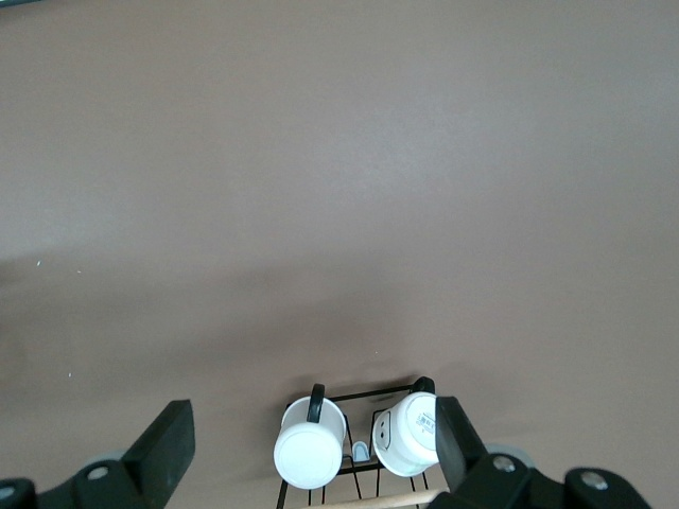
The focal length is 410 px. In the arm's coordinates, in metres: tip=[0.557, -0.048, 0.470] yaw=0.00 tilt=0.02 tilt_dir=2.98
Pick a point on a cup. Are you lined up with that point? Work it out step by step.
Cup: at (308, 451)
Going straight down, the gripper lands at: (338, 260)
Error right in the picture ≈ -0.040 m
Error up in the picture ≈ -0.227 m
Picture right, in the arm's axes = (cos(yaw), sin(yaw)) = (cos(0.00), sin(0.00)) = (1.000, 0.000)
Picture up, in the arm's axes = (-sin(yaw), cos(yaw)) = (0.000, 1.000)
Move = error right × picture right + error up × picture up = -0.040 × (1.000, 0.000) + (-0.227) × (0.000, 1.000) = (-0.040, -0.227) m
Target = tip + move = (0.557, -0.048) + (-0.040, -0.227) = (0.517, -0.275) m
Distance to move = √((-0.040)² + (-0.227)²) = 0.230 m
Lined up (within 0.02 m)? 0.230 ≥ 0.02, so no
